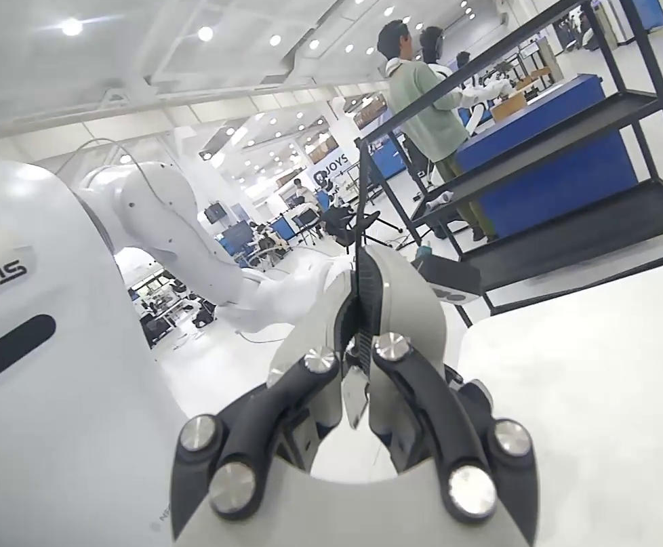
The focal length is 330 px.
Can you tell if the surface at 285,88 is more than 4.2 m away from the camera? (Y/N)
Y
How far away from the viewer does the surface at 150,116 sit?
around 4.66 m
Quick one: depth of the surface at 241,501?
around 0.06 m
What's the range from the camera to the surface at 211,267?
around 0.51 m
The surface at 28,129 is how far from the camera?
around 3.58 m
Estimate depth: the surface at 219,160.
around 5.72 m
